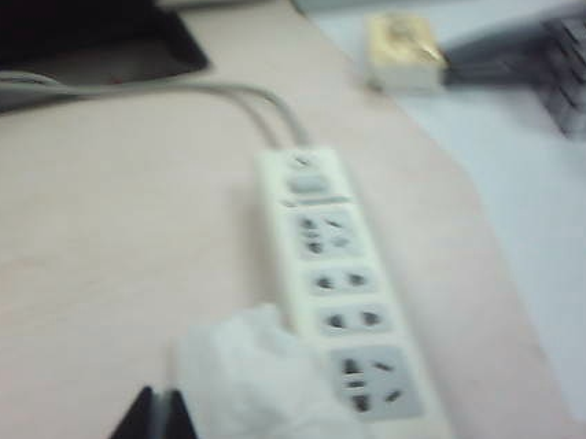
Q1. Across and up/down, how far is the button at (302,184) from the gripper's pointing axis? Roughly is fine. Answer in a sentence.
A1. In the gripper's own frame, pointing the fingers straight at the button at (302,184) calls for a shift of 2 inches right and 5 inches down.

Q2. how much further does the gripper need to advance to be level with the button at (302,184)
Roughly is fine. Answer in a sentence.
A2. Only counting the approach direction, the button at (302,184) is forward of the fingertip plane by 10 inches.

